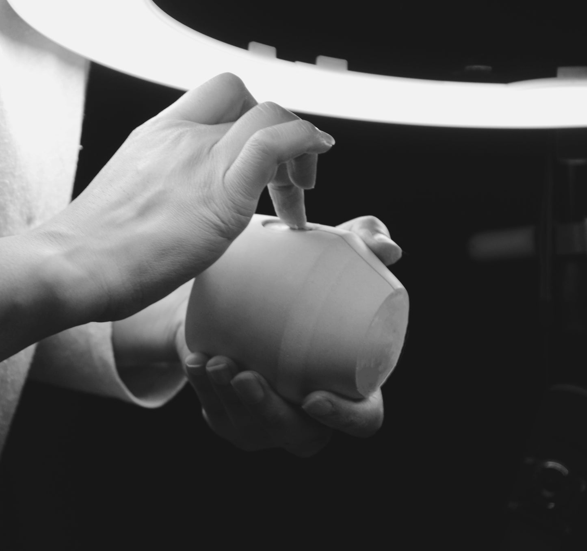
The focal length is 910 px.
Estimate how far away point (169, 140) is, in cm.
42.3
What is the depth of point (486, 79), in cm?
44.0
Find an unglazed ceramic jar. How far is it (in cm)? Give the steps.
Location: (302, 309)
Endpoints: (194, 285), (403, 334)
Span in pixels = √((403 − 194)² + (334 − 285)²) = 215 px
Real span ≈ 10.8 cm
Depth = focal length × real span / span in pixels = 910 × 10.8 / 215 = 45.7 cm
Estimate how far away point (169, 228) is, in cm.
40.6
